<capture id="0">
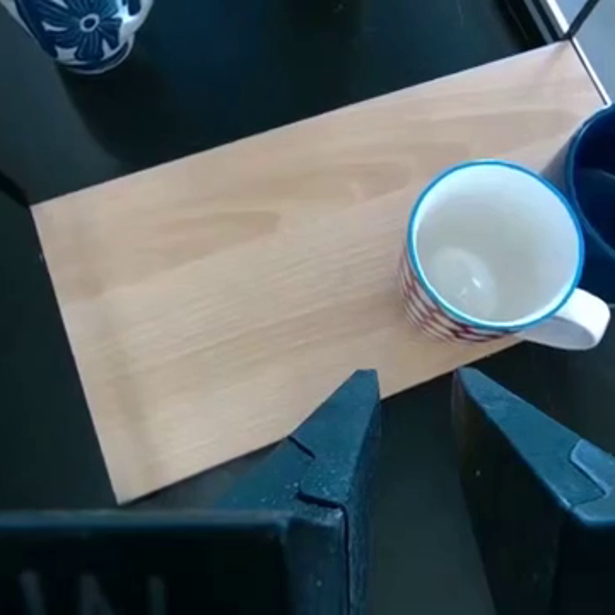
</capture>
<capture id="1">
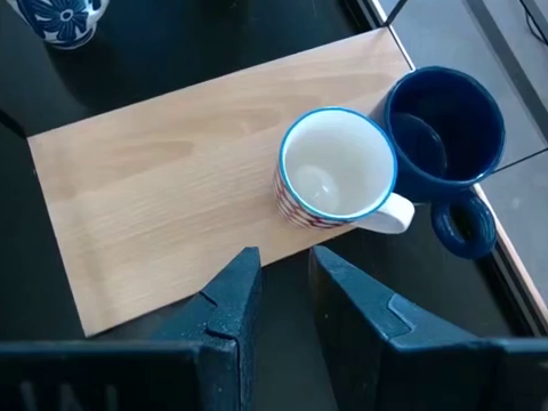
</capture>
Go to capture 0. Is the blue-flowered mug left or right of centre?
left
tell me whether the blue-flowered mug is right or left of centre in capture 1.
left
